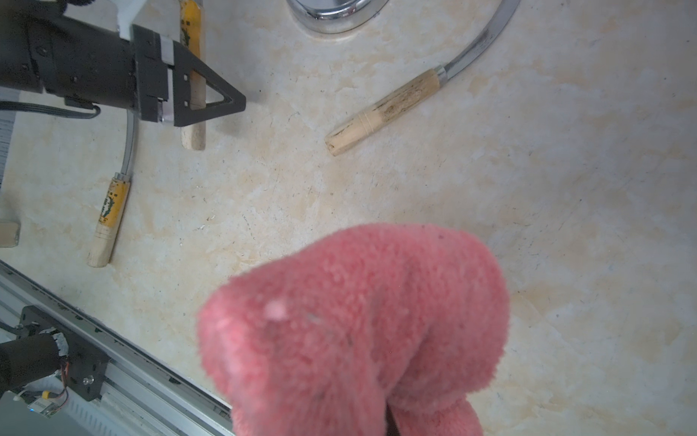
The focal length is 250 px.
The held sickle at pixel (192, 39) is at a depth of 9.6 in.
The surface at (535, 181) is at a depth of 9.5 in.
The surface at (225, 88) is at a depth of 10.7 in.
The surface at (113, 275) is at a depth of 15.5 in.
